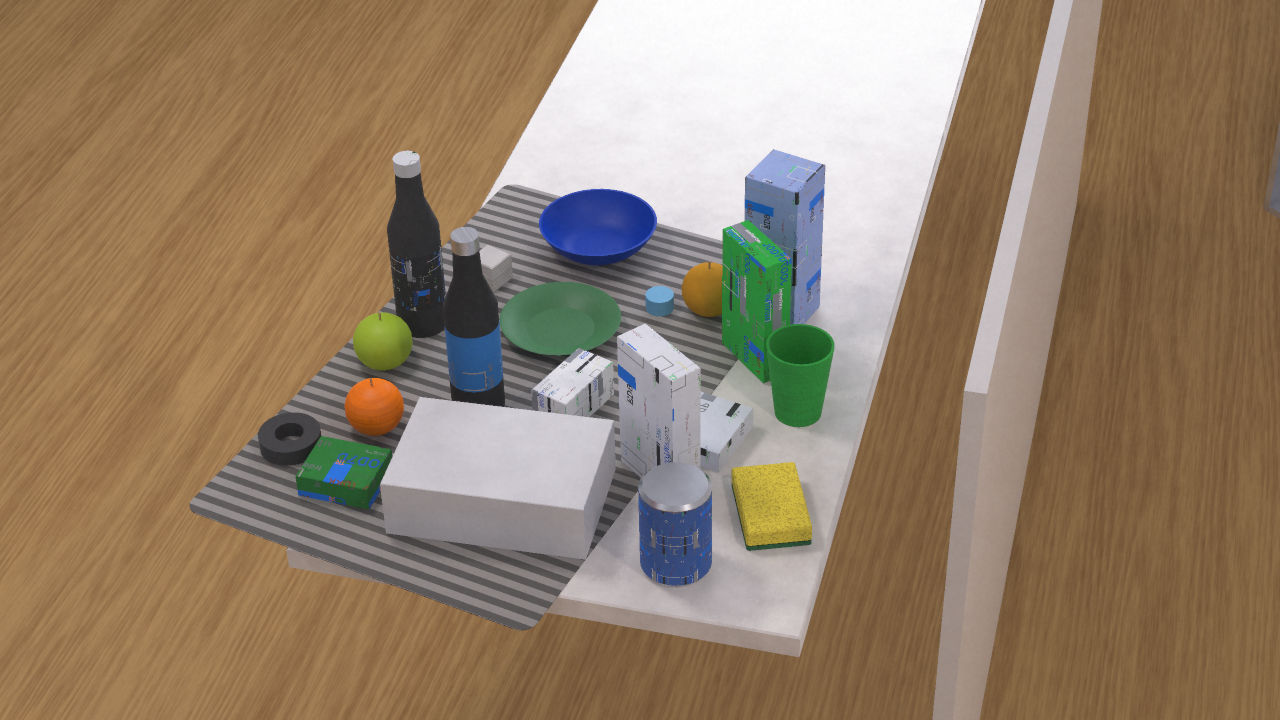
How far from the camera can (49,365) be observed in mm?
3477

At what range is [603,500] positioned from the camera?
7.515ft

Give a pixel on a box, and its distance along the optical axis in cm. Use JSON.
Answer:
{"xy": [791, 221], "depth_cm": 242.3}

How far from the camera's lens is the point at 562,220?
268.3cm

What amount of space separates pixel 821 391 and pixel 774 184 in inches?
9.42

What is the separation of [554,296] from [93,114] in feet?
5.95

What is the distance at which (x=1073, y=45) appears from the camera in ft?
8.61

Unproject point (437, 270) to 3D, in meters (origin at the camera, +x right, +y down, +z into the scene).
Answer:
(-0.233, -0.103, 2.488)

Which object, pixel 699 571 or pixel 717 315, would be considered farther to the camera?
pixel 717 315

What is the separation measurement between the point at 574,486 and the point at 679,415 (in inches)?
5.12

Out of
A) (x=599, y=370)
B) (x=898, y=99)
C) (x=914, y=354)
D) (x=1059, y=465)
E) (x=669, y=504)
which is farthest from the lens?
(x=914, y=354)

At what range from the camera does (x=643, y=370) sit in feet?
7.31

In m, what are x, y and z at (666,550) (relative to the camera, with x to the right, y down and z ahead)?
(0.027, 0.191, 2.165)

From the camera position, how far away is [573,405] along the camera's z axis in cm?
237.0

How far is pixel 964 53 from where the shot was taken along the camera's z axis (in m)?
3.02

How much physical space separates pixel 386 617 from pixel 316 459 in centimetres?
74.1

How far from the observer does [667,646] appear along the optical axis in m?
2.96

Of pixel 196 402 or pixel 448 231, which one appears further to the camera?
pixel 448 231
